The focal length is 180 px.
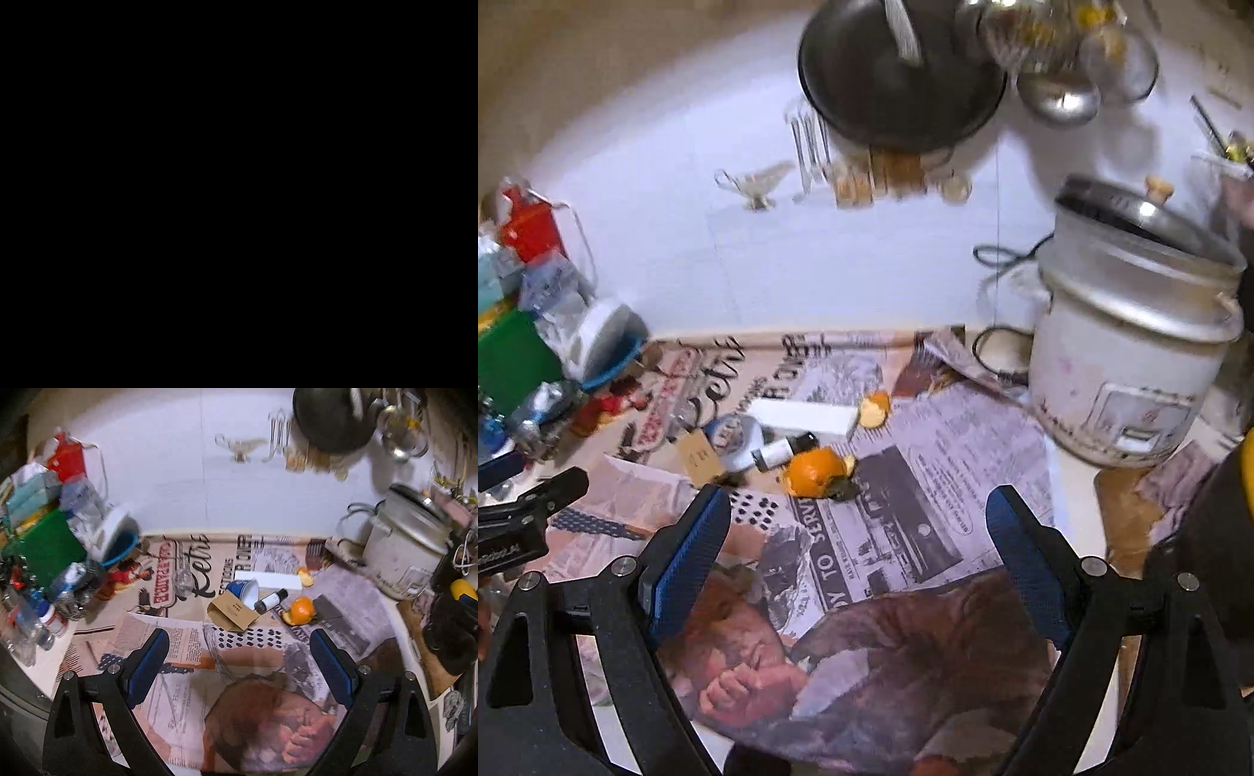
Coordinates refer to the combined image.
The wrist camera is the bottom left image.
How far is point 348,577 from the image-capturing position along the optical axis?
468 mm

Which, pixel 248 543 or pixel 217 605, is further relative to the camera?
pixel 248 543

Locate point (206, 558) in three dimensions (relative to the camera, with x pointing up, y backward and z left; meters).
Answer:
(0.065, -0.518, 0.094)

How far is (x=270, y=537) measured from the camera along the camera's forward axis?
0.539 meters

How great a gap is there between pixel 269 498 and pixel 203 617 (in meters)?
0.362

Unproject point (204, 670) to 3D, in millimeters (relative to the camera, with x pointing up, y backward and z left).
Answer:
(-155, -287, 60)

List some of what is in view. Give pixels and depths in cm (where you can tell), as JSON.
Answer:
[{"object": "flat white box", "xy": [267, 580], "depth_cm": 43.0}, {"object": "small bottle", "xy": [270, 600], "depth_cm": 37.3}, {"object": "kitchen counter", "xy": [391, 609], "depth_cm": 37.5}, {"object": "large orange peel", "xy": [300, 610], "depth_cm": 33.3}, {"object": "blue-and-white paper cup", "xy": [243, 590]}]

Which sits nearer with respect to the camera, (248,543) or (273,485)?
(273,485)

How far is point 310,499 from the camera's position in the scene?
469 mm

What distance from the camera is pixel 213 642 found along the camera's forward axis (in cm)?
32.8

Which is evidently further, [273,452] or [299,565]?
[299,565]

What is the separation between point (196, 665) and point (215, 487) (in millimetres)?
441

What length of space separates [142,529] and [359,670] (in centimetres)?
65.3

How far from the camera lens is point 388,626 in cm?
33.8

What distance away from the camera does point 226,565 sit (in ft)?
1.628

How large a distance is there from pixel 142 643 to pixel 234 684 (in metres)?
0.196

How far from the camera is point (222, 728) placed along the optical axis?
8.42 inches

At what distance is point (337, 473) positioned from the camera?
403 millimetres
